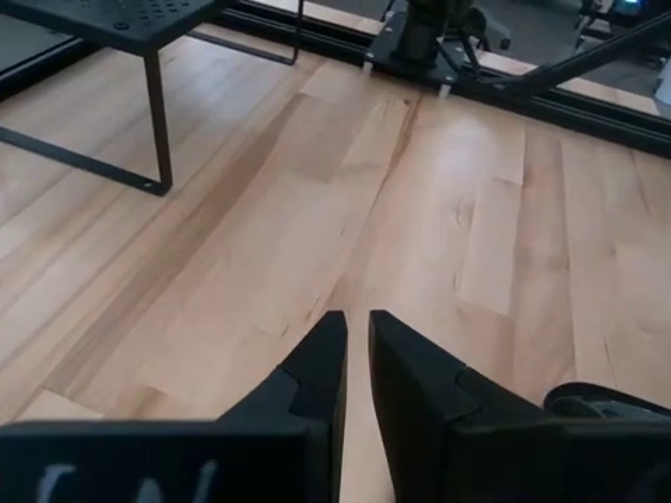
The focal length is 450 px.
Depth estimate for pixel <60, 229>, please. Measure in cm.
~34.3 centimetres

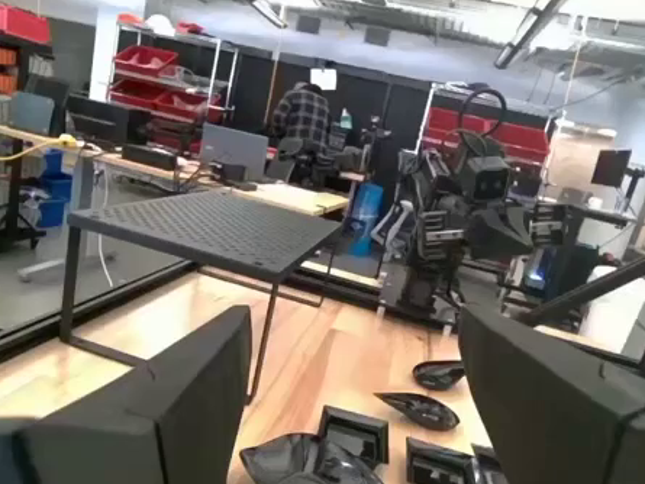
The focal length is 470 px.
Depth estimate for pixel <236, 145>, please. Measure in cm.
~221.7 centimetres

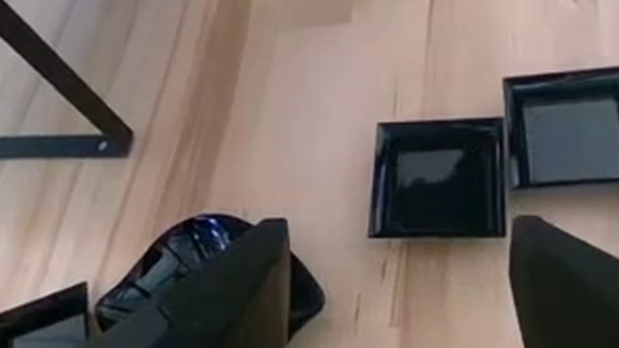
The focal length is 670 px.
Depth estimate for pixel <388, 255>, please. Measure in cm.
~32.0 centimetres

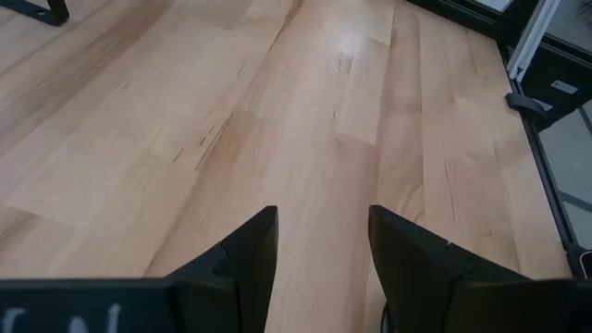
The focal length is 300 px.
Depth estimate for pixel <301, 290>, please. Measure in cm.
~19.4 centimetres

